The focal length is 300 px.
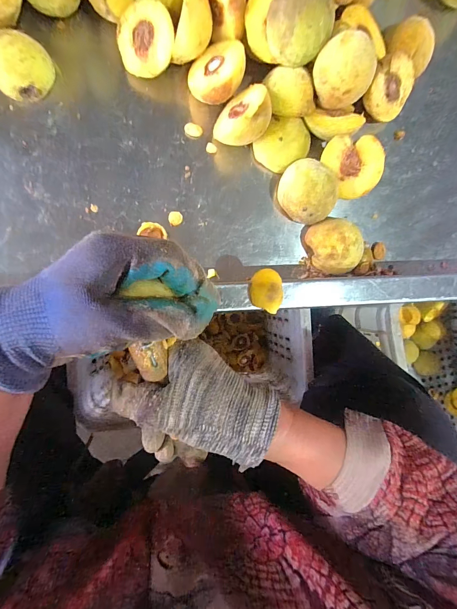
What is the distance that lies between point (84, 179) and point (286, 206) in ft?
0.682

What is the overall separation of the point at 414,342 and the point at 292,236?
0.595 meters

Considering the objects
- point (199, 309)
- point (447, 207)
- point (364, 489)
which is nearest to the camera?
point (199, 309)

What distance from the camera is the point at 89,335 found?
0.162m

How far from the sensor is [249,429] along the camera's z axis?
19.4 cm

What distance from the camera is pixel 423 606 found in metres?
0.179

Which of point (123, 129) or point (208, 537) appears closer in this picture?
point (208, 537)

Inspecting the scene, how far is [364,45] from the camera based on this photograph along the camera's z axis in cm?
26.7

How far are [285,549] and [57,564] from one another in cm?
15.7

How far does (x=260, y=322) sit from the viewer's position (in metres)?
0.670

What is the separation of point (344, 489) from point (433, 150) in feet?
1.238

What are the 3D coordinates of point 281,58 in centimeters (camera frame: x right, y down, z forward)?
(5.0, -23.3, 28.6)

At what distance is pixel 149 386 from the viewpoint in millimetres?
205

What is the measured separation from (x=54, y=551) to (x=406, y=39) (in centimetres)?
57.0

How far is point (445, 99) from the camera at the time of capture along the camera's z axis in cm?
35.4

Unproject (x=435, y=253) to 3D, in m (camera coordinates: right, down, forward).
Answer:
(0.242, -0.060, 0.353)

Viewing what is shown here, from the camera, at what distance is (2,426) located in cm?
19.5

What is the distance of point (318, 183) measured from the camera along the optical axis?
0.966 ft

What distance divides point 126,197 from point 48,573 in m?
0.307

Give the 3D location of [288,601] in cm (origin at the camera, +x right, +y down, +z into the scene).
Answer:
(3.8, 18.9, 19.3)

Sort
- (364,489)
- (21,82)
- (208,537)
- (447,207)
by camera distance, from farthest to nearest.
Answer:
(447,207) → (21,82) → (208,537) → (364,489)

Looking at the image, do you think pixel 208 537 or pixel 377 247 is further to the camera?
pixel 377 247

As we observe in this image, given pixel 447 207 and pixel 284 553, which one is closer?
pixel 284 553
